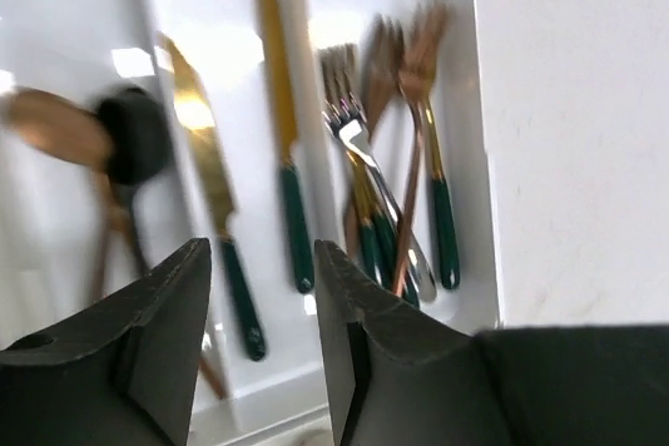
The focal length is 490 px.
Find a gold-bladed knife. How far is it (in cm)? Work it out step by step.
Position in the image: (192, 107)
Edges: (173, 42), (265, 356)
Apparent span = √((265 − 173)² + (356 − 42)²) = 327 px
True span ≈ 19.3 cm
Distance = focal length × true span / apparent span = 490 × 19.3 / 327 = 28.9 cm
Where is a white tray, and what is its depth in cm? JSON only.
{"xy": [64, 31], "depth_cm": 24.6}
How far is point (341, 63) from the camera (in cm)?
28.9
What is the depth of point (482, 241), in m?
0.321
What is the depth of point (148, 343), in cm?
8.3
